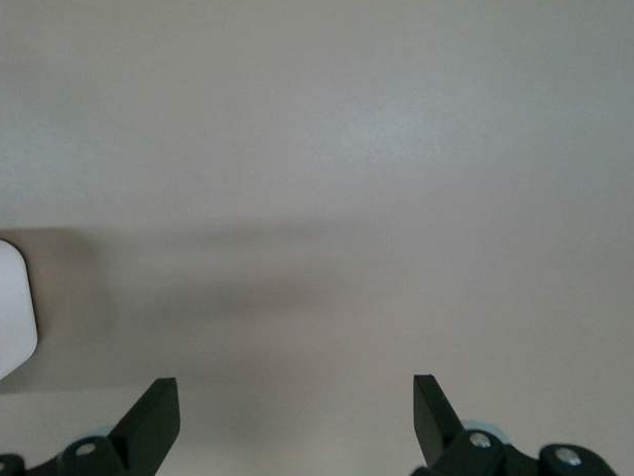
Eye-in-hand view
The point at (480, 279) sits 58.0 cm from the camera.
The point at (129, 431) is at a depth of 11.5 cm.
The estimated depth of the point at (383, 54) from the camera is 53.2 cm.
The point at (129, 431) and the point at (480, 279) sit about 55.0 cm from each other.
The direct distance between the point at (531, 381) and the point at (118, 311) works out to 63.9 cm.
